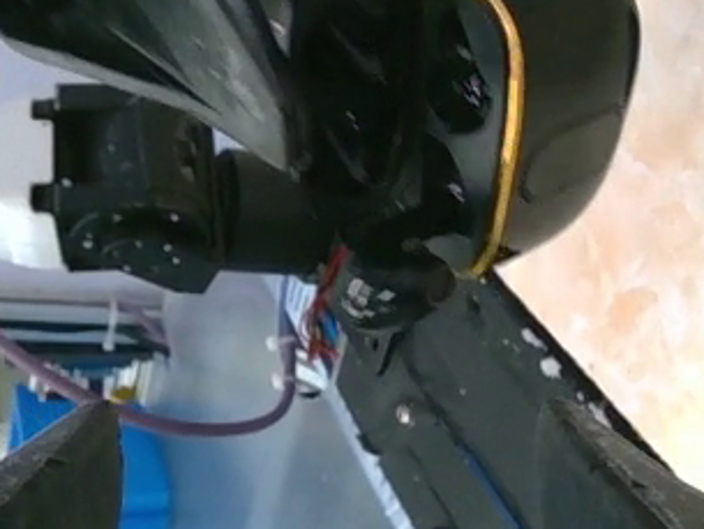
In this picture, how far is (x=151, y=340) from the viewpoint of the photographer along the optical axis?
86.4 centimetres

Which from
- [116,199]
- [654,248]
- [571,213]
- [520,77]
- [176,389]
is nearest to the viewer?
[520,77]

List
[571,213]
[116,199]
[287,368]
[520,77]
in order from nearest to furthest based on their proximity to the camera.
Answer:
[520,77], [571,213], [116,199], [287,368]

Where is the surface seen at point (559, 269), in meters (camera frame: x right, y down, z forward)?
(0.074, 0.002, 0.356)

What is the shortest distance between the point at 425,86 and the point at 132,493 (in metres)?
0.710

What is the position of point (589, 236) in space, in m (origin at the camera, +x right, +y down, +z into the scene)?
(0.081, -0.009, 0.342)

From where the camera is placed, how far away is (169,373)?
84.4cm

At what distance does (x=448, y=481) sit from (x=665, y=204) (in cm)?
15.5

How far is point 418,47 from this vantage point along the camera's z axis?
0.154 m

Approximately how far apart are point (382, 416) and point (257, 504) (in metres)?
0.185

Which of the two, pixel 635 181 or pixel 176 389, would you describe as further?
pixel 176 389

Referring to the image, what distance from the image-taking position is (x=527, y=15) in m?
0.136

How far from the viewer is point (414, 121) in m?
0.161

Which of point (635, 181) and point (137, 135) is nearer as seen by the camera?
point (635, 181)

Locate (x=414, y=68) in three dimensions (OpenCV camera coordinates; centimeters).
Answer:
(1.0, -3.0, 15.6)

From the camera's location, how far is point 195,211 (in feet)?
1.477

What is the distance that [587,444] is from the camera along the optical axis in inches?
4.80

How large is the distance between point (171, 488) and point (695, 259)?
60.2 cm

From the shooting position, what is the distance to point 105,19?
18.7 centimetres

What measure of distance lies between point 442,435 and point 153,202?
0.523 ft

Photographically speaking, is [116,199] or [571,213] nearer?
[571,213]

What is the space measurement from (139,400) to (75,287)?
0.150 metres

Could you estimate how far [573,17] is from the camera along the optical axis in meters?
0.139
